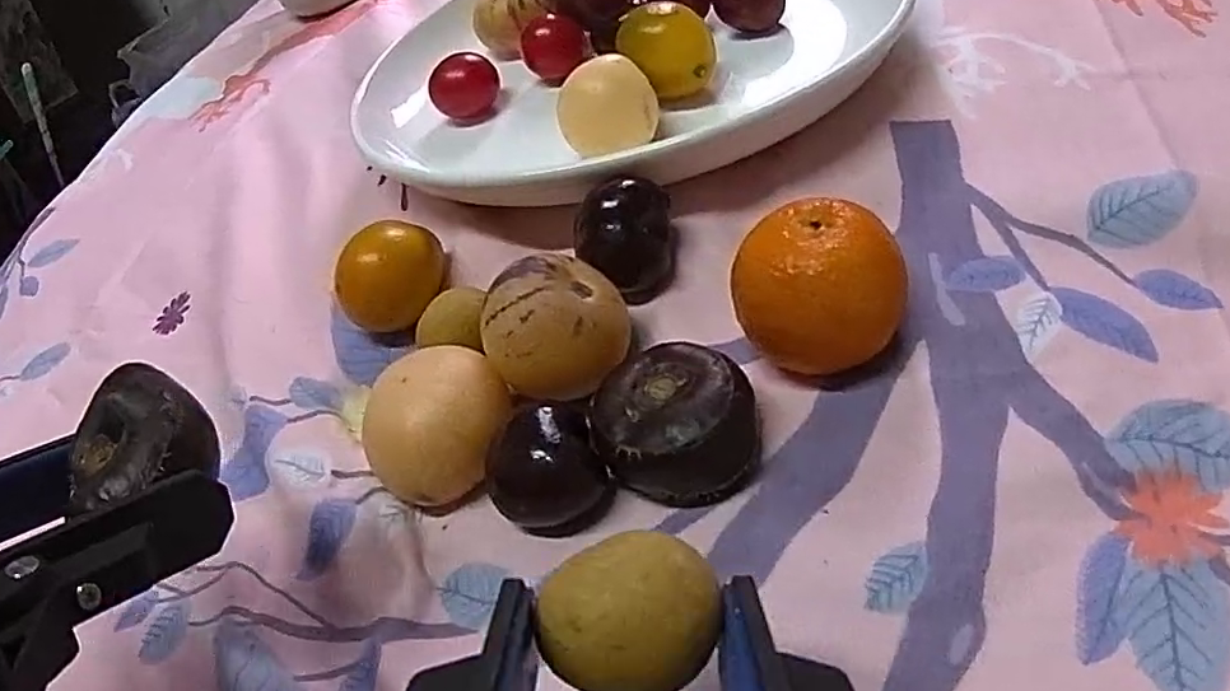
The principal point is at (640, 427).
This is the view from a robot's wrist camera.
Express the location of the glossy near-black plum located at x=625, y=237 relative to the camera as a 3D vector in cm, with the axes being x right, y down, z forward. (-0.2, -5.0, 22.9)
